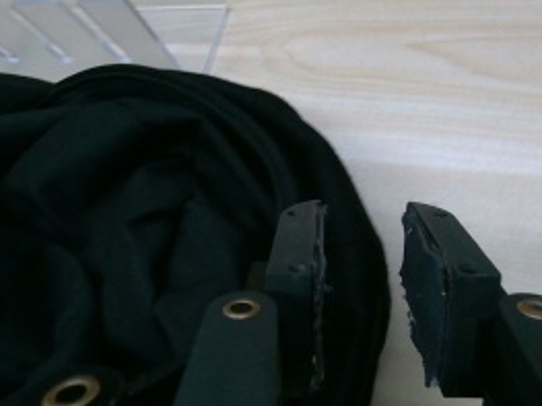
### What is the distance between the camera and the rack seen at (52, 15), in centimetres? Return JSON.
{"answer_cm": 22.6}

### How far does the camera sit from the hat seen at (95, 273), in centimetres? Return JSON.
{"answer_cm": 18.6}

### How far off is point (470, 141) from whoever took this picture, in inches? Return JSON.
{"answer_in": 7.9}

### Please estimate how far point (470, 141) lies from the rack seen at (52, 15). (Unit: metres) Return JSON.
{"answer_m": 0.206}

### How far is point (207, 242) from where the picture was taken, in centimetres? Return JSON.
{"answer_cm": 17.0}

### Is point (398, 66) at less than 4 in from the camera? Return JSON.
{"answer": false}

